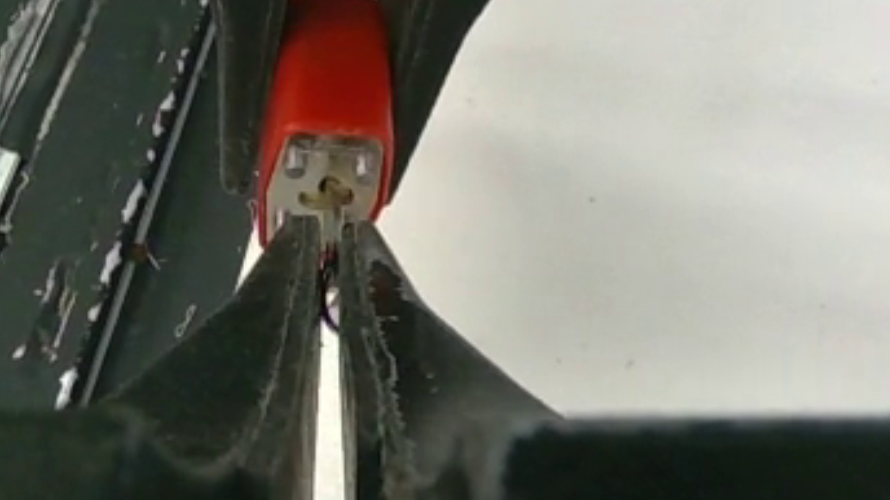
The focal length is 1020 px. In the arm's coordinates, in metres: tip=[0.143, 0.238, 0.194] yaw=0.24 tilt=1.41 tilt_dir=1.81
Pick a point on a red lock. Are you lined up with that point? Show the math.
Red lock: at (332, 97)
Where the gripper would land if lowered straight down: (361, 496)
Gap right in the image ≈ 0.001 m
Gap up in the image ≈ 0.019 m
Image right, in the arm's axes = (cos(yaw), sin(yaw)) = (cos(0.24), sin(0.24)) = (0.971, 0.238)
Image up, in the arm's axes = (-sin(yaw), cos(yaw)) = (-0.238, 0.971)
Move = gap right · image right + gap up · image up = 0.001 · (0.971, 0.238) + 0.019 · (-0.238, 0.971) = (-0.004, 0.019) m
New position = tip + move = (0.143, 0.238) + (-0.004, 0.019) = (0.139, 0.257) m
Length of the move = √((-0.004)² + 0.019²) = 0.019 m
Lined up (within 0.02 m)? 0.019 < 0.02, so yes
